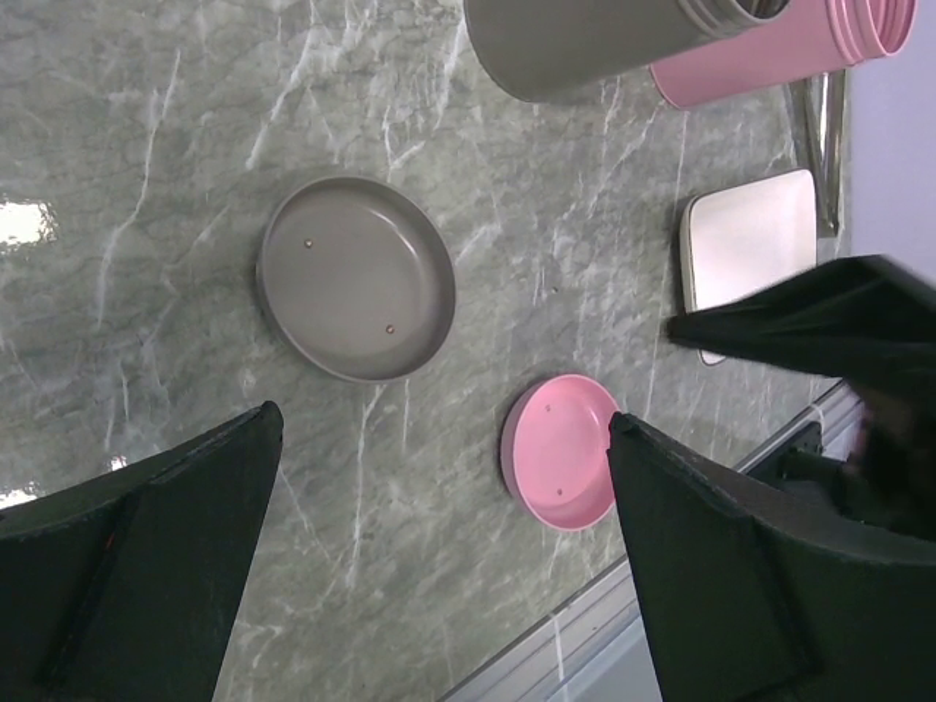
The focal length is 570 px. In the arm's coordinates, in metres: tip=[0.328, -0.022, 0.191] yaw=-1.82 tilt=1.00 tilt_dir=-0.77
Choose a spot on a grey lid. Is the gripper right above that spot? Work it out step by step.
Grey lid: at (356, 274)
Where the gripper would land: (240, 367)
Gap right in the image ≈ 0.061 m
Gap up in the image ≈ 0.051 m
Image right, in the arm's axes = (cos(yaw), sin(yaw)) = (cos(-1.82), sin(-1.82)) = (-0.247, -0.969)
Image up, in the arm's axes = (-sin(yaw), cos(yaw)) = (0.969, -0.247)
Move = gap right × image right + gap up × image up = 0.061 × (-0.247, -0.969) + 0.051 × (0.969, -0.247) = (0.034, -0.072) m
New position = tip + move = (0.328, -0.022) + (0.034, -0.072) = (0.362, -0.094) m
Length of the move = √(0.034² + (-0.072)²) = 0.080 m
Lined up (within 0.02 m)? 0.080 ≥ 0.02, so no
